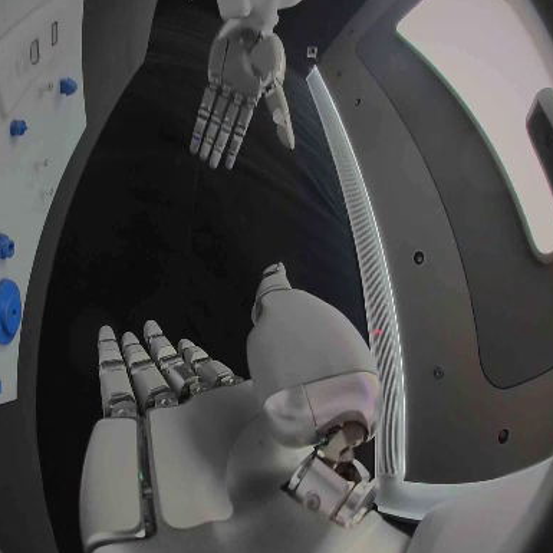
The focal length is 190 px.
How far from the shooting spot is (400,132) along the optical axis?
4.243ft

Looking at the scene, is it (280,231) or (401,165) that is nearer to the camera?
(280,231)

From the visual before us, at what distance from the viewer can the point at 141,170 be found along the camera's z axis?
0.594m

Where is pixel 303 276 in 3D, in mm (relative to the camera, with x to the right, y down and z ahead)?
(146, 0, 1029)

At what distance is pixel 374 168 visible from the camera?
1482mm

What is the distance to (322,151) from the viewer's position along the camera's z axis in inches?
66.61

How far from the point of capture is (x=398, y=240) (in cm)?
126.5

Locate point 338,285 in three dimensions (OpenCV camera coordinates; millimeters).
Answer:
(398, 44, 1219)

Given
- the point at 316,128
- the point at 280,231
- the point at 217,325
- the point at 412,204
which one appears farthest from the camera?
the point at 316,128

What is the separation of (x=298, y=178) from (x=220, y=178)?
0.600m

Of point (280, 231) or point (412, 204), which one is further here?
point (412, 204)

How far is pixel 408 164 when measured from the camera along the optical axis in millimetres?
1234

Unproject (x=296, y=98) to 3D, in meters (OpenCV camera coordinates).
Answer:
(0.280, -1.577, 1.807)

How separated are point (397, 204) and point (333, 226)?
0.529m

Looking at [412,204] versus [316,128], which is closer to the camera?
[412,204]

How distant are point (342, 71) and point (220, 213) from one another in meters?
2.456

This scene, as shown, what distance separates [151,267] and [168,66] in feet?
3.638

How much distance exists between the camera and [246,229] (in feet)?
2.823

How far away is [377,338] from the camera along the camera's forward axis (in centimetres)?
126.8

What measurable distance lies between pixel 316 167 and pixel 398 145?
2.386 ft

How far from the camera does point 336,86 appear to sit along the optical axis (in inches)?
77.23

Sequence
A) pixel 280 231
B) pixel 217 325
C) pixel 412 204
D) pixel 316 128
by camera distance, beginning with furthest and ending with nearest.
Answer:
1. pixel 316 128
2. pixel 412 204
3. pixel 280 231
4. pixel 217 325

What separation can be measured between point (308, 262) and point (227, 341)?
1.956ft
